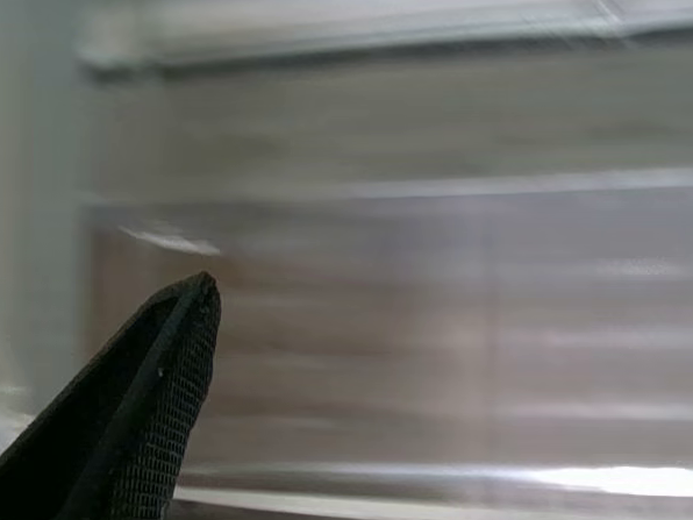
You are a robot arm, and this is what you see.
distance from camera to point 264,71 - 0.38 m.
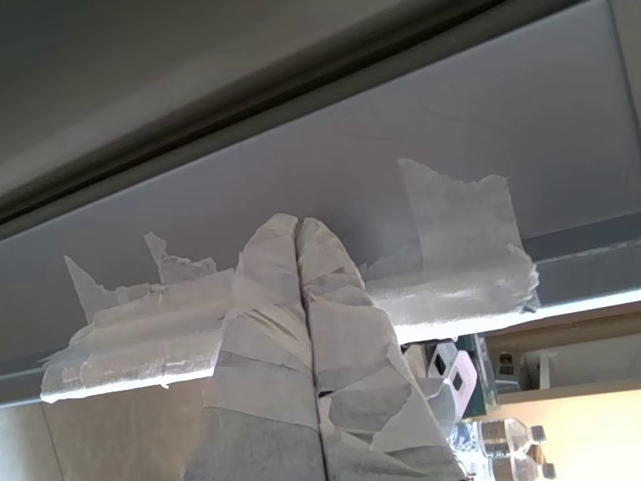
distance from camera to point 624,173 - 0.15 m.
